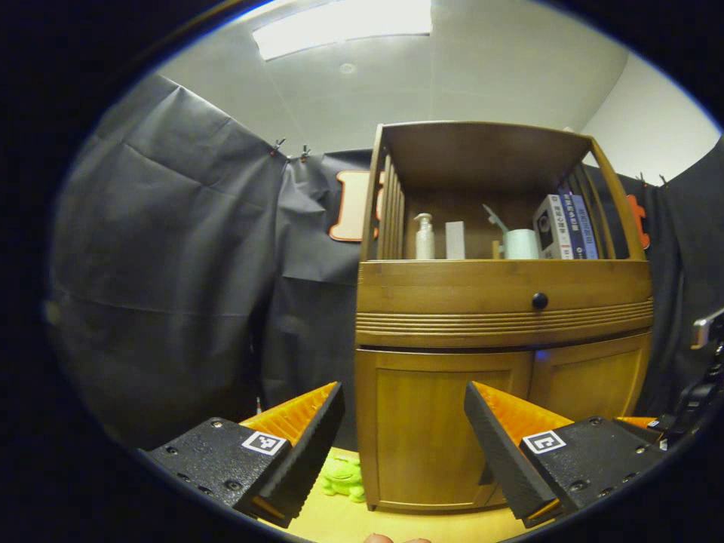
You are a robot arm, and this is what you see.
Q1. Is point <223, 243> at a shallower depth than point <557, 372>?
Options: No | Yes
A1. No

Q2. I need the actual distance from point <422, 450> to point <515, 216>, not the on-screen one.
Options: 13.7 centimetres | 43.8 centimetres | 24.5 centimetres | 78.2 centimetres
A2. 78.2 centimetres

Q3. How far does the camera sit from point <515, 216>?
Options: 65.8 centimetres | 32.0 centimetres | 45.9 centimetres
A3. 65.8 centimetres

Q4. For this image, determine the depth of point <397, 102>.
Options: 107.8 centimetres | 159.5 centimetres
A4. 159.5 centimetres

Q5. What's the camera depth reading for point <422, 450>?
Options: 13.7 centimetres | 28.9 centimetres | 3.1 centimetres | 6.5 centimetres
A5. 28.9 centimetres

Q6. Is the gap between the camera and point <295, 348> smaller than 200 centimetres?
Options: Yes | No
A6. Yes

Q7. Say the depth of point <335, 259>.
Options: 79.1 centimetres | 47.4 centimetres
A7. 79.1 centimetres

